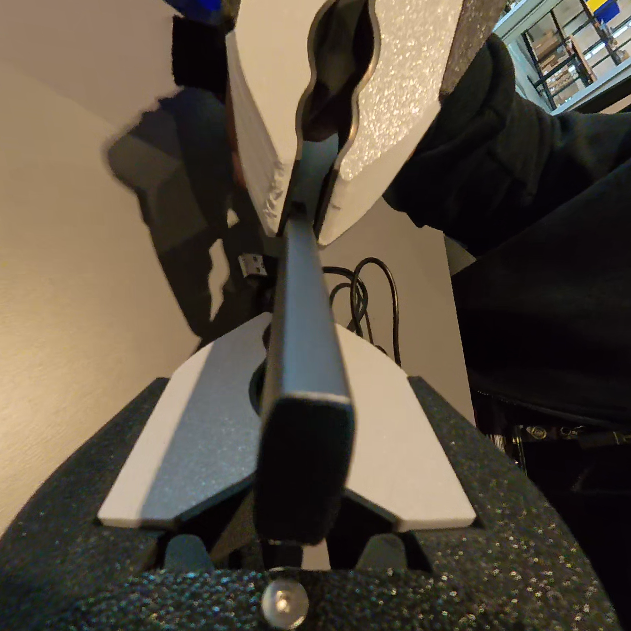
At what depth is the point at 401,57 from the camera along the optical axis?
120 mm

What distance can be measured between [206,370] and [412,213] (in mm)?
269

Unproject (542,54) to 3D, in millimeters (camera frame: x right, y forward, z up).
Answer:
(2599, 4914, 2976)

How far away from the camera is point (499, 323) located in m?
0.31

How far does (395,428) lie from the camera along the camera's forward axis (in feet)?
0.27

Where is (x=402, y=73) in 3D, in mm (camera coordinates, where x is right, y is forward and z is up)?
(24, 119, 69)

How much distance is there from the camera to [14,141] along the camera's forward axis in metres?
0.14

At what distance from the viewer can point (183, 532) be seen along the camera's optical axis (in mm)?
58

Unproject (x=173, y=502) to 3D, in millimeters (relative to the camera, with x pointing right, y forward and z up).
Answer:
(-25, 62, -33)

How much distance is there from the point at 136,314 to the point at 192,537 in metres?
0.10

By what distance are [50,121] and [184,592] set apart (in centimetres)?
17.8

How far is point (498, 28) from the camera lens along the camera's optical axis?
8.344 ft

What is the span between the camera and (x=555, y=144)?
0.32 meters

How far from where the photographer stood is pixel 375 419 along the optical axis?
8.4 centimetres

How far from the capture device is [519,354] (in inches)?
11.73
